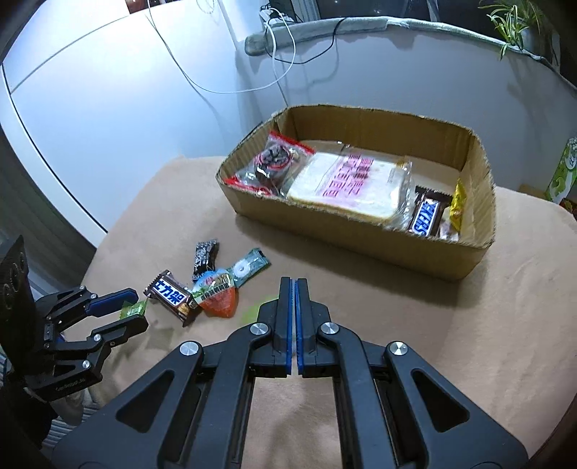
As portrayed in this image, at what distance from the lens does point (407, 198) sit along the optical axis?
17.6 centimetres

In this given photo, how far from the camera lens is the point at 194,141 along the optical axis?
1.694ft

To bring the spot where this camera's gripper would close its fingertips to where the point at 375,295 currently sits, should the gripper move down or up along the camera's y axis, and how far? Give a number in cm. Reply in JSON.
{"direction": "down", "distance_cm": 2.0}

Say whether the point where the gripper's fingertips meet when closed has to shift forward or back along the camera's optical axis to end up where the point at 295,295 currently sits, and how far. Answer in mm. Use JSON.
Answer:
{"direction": "back", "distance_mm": 19}

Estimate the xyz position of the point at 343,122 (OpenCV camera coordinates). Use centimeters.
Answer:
(7.1, -14.2, 26.9)

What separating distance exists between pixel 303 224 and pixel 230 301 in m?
0.096

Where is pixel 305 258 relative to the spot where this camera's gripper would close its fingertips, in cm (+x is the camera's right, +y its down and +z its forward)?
(1.4, -0.8, 7.9)

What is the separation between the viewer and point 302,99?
0.627 meters

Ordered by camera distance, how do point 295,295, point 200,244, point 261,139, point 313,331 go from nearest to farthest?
point 313,331
point 295,295
point 200,244
point 261,139

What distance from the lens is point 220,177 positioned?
0.221 meters

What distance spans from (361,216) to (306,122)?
7.52 inches

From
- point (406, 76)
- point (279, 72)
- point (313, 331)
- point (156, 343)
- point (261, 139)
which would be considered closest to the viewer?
point (313, 331)

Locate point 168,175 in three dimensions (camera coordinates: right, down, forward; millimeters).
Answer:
(-246, -107, 396)

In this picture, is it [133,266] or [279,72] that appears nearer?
[133,266]

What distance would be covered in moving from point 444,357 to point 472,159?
20.5 centimetres

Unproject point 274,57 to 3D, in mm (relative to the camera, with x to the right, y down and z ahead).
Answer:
(-47, -511, 524)

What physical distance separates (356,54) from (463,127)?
1.435 feet

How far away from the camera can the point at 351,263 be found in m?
0.193

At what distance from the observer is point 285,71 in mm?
563

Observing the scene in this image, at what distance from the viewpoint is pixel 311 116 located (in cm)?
28.6

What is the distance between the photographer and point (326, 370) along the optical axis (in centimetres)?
6.7

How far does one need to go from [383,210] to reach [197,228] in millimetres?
221

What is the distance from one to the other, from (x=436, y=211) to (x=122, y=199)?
1.734ft

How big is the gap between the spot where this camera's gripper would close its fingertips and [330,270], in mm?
73

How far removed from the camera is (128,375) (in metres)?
0.156

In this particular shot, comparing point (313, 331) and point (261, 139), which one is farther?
point (261, 139)

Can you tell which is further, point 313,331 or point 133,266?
point 133,266
